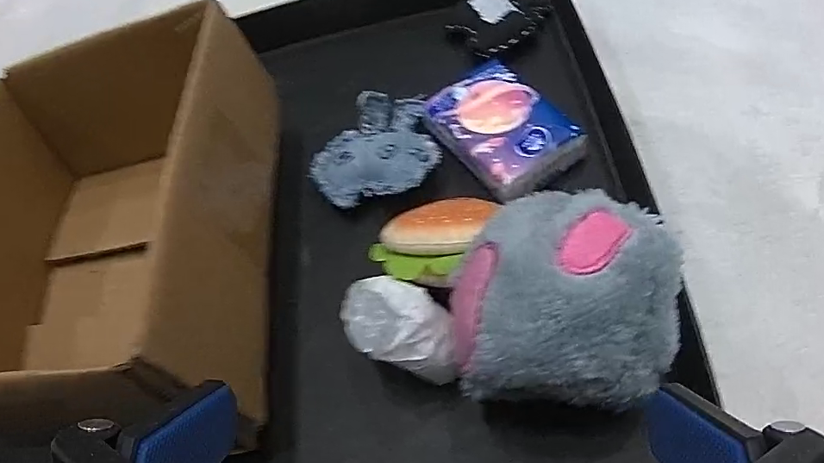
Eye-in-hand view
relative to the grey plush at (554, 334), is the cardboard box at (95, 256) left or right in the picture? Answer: Left
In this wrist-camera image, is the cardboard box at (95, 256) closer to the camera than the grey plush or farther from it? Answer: Farther
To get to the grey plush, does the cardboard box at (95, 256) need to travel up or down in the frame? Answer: Down
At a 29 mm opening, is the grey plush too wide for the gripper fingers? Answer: Yes
